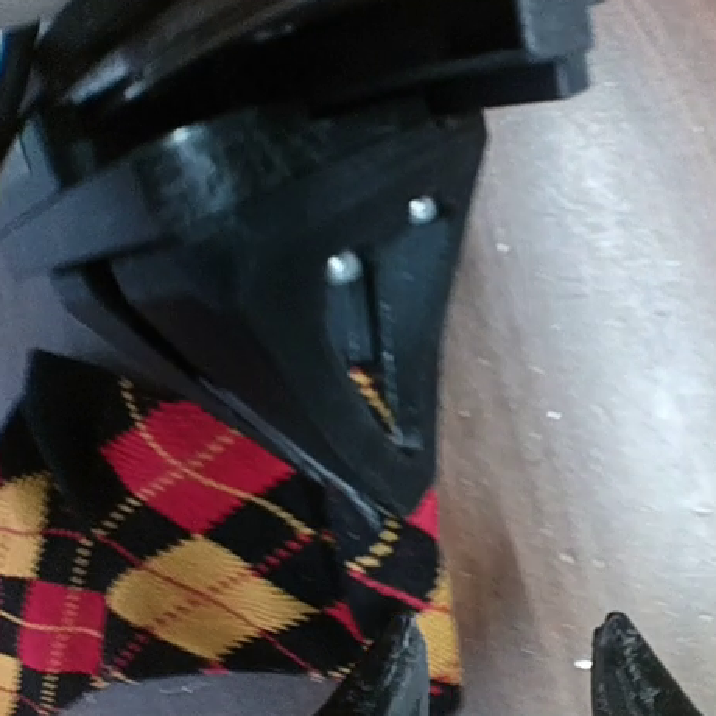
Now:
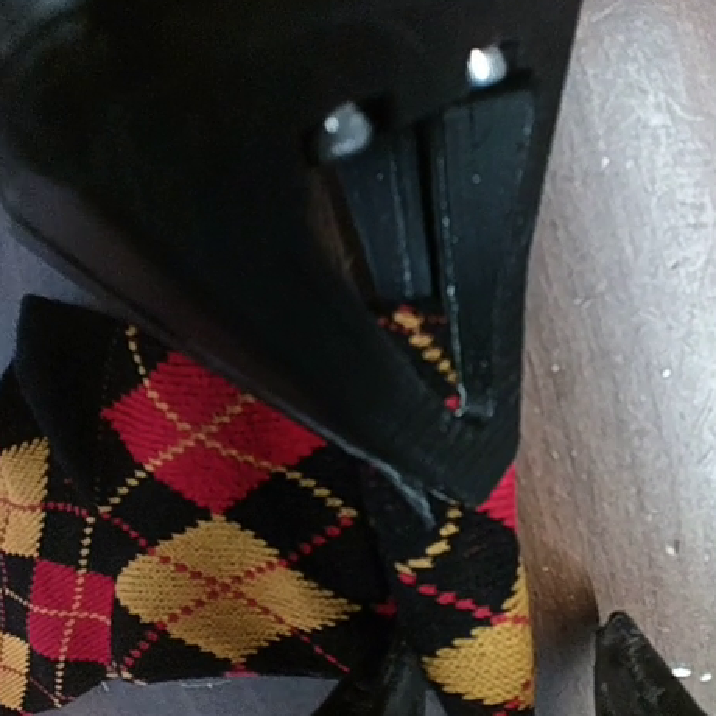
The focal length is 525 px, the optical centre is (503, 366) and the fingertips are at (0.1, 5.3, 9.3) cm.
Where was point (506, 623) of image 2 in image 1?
[438, 612]
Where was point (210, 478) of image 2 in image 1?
[193, 504]
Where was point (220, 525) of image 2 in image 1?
[199, 543]
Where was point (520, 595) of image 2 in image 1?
[447, 592]
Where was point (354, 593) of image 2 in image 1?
[312, 598]
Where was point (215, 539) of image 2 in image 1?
[195, 555]
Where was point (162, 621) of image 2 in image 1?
[151, 625]
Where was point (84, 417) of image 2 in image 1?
[84, 454]
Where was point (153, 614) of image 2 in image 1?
[142, 619]
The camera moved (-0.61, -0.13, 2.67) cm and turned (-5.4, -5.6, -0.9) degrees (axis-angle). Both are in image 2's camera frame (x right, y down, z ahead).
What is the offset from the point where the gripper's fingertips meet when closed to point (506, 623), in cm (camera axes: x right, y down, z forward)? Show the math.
Same point in image 1: (438, 612)
Lens distortion: noticeable, but triangulation still works here
Corrected for the turn = (438, 612) rotated by (5.4, 5.6, 0.9) degrees = (488, 552)
Parallax in y = 552 − 623 = -71 px
Pixels from centre = 552 − 366 = 186 px
Depth = (focal length × move down − pixels from centre × move ahead) ÷ parallax = (525 × (-0.13) − 186 × 2.67) ÷ (-71) = (-68.25 − 496.62) ÷ (-71) = -564.87 ÷ (-71) = 8.0 cm
Right of the camera ≈ 0.0 cm
Down from the camera ≈ 4.2 cm
From the fingertips = (right, down, depth) − fingertips = (0.0, 4.2, 8.0) − (0.1, 5.3, 9.3) = (-0.1, -1.1, -1.3) cm
Is that point where the fingertips would close? maybe
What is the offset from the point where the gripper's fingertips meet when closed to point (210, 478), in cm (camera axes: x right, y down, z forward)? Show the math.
Same point in image 1: (193, 504)
Lens distortion: too large to triangulate
Estimated depth ≈ 9.2 cm
Right of the camera ≈ -5.8 cm
Down from the camera ≈ 2.2 cm
From the fingertips = (right, down, depth) − fingertips = (-5.8, 2.2, 9.2) − (0.1, 5.3, 9.3) = (-5.9, -3.1, -0.1) cm
Is that point where the fingertips would close? no
